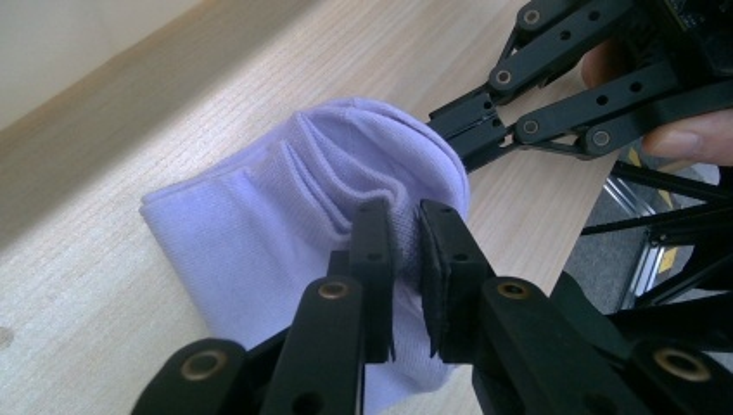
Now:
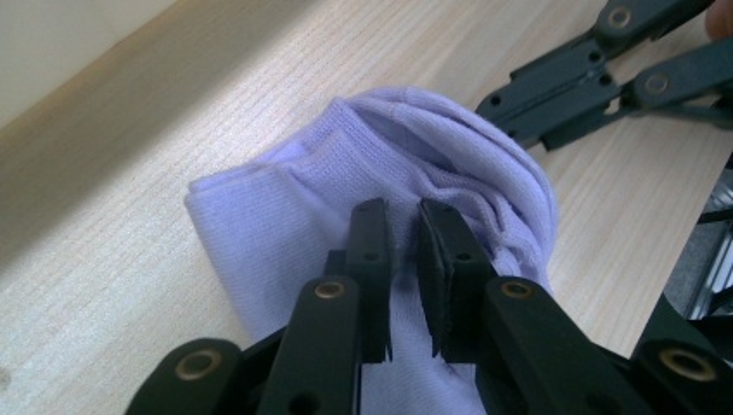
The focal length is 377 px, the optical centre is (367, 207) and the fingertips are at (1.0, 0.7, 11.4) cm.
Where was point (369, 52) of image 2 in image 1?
[326, 73]
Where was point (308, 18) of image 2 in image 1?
[276, 42]
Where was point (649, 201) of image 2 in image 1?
[545, 211]
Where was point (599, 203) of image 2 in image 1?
[504, 212]
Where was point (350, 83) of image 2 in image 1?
[310, 97]
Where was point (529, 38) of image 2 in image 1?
[457, 68]
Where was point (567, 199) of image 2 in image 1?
[477, 211]
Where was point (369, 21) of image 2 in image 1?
[326, 47]
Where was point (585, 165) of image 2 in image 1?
[490, 185]
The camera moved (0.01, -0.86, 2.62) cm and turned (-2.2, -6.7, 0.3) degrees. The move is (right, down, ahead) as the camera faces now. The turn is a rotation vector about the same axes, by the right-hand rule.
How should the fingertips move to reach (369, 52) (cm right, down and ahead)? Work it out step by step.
Match in image 1: (326, 73)
Lens distortion: small
Without the rotation = (326, 73) rotated by (2.2, 6.7, -0.3) degrees = (369, 57)
Parallax in y = 57 - 52 = 5 px, too small to triangulate
Depth ≈ 12.9 cm
Right of the camera = (x - centre x) · depth / focal length = (369 - 367) · 12.9 / 377 = 0.1 cm
Down from the camera = (y - centre y) · depth / focal length = (52 - 207) · 12.9 / 377 = -5.3 cm
Offset = (right, down, depth) - fingertips = (0.1, -5.3, 12.9) - (1.0, 0.7, 11.4) = (-0.9, -6.0, 1.5) cm
Would closing now pinch that exact spot? no
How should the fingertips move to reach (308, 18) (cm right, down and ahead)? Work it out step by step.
Match in image 1: (276, 42)
Lens distortion: small, but the parallax is too slight for a reliable depth
Depth ≈ 12.4 cm
Right of the camera = (x - centre x) · depth / focal length = (308 - 367) · 12.4 / 377 = -1.9 cm
Down from the camera = (y - centre y) · depth / focal length = (18 - 207) · 12.4 / 377 = -6.2 cm
Offset = (right, down, depth) - fingertips = (-1.9, -6.2, 12.4) - (1.0, 0.7, 11.4) = (-2.9, -6.9, 1.0) cm
Would closing now pinch that exact spot? no
